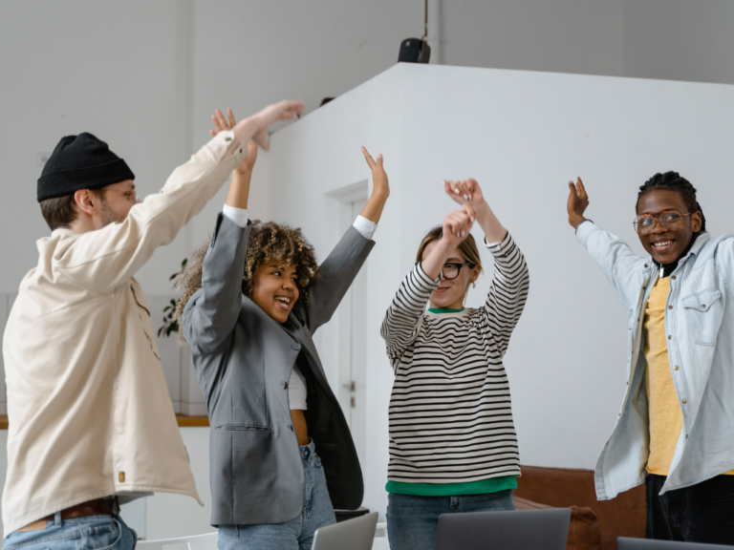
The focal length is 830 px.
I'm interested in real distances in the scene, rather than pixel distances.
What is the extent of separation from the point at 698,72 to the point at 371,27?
208cm

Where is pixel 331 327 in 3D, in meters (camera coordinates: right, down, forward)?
(-0.18, 0.27, 4.25)

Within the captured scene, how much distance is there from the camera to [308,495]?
182 centimetres

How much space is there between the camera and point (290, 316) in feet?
6.64

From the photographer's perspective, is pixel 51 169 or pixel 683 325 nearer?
pixel 51 169

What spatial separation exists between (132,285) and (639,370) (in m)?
1.32

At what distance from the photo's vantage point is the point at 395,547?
2148 millimetres

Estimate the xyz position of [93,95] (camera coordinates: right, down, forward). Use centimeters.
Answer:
(-162, -106, 498)

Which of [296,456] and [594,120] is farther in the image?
[594,120]

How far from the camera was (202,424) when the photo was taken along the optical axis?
4.38 m

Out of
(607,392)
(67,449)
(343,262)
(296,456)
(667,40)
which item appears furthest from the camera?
(667,40)

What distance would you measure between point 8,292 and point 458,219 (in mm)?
3486

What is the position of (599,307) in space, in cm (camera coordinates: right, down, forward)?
(100, 14, 350)

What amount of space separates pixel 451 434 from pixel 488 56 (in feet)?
12.8

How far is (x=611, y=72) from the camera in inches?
226

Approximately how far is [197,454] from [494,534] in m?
2.96

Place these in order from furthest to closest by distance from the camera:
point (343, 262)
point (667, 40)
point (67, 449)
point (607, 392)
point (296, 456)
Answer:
point (667, 40), point (607, 392), point (343, 262), point (296, 456), point (67, 449)

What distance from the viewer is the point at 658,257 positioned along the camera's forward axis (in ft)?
7.06

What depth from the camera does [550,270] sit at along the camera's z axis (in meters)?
3.47

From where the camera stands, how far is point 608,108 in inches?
139

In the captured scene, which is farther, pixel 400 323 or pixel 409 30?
pixel 409 30

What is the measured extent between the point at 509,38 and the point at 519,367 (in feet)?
9.69

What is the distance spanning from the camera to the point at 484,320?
2282 mm
